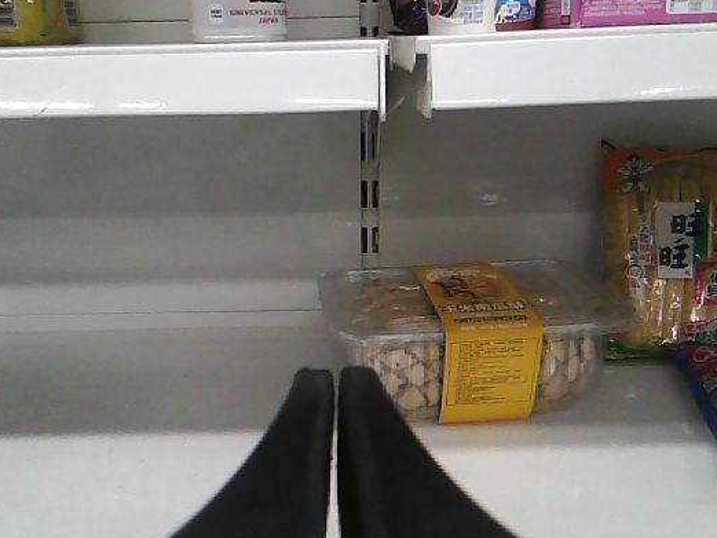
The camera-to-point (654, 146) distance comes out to 663 millimeters.
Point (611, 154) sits 645 millimeters from the camera.
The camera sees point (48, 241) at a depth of 697 millimeters.
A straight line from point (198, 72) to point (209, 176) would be 378 millimeters long.
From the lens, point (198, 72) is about 305 millimeters away.
